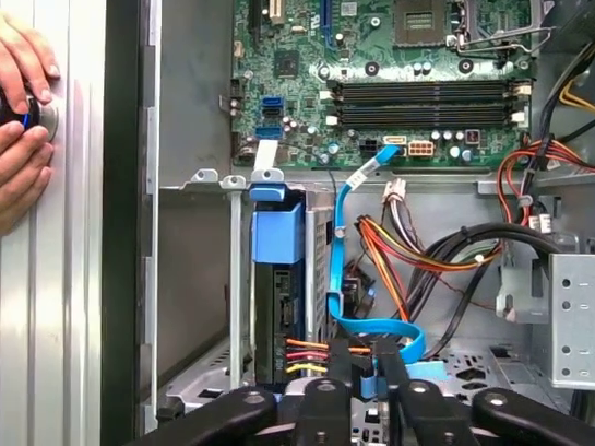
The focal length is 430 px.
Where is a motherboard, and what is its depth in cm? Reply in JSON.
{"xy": [383, 33], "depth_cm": 35.1}
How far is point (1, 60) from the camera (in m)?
0.374
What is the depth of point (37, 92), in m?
0.396
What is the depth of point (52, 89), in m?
0.416
